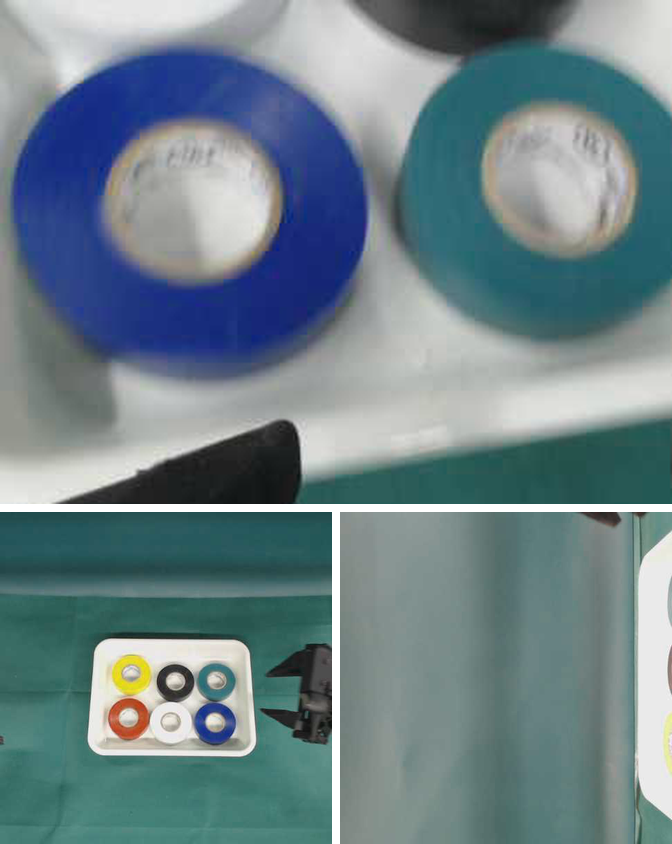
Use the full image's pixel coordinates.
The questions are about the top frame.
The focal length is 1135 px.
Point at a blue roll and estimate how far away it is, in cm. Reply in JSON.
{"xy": [63, 234], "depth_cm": 23.9}
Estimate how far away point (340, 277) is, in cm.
24.7
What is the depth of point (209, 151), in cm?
25.3
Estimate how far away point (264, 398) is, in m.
0.257
